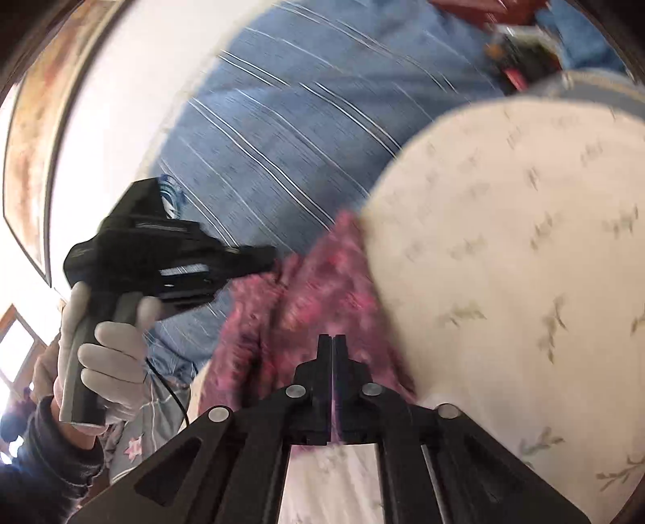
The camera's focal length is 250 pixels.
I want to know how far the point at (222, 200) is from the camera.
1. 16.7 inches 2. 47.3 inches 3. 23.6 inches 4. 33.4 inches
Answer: 1
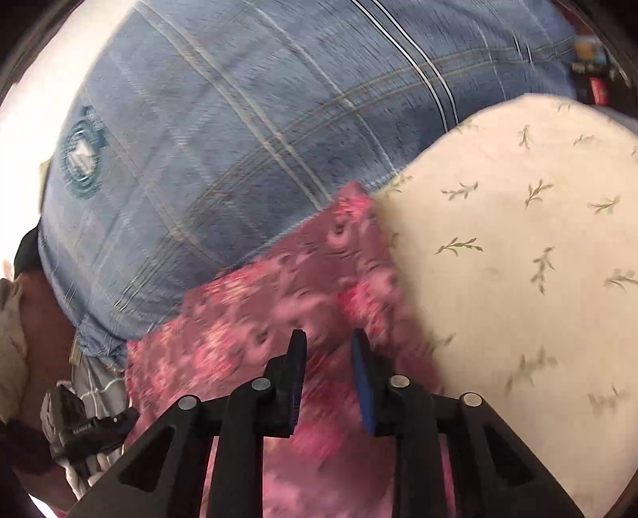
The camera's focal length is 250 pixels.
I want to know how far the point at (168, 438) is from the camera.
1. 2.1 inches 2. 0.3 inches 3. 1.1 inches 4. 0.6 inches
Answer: 1
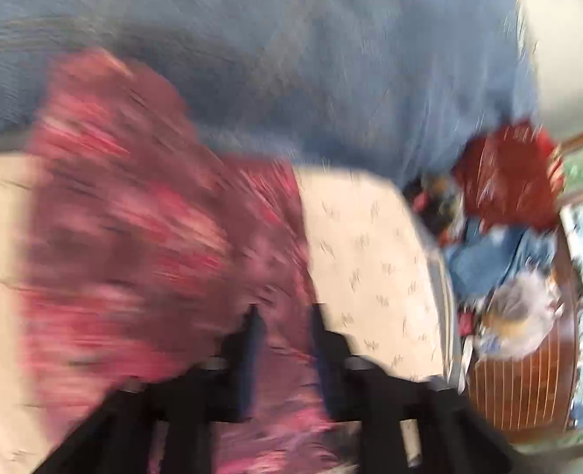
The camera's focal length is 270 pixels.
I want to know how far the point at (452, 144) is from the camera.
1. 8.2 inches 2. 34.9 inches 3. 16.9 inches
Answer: 3
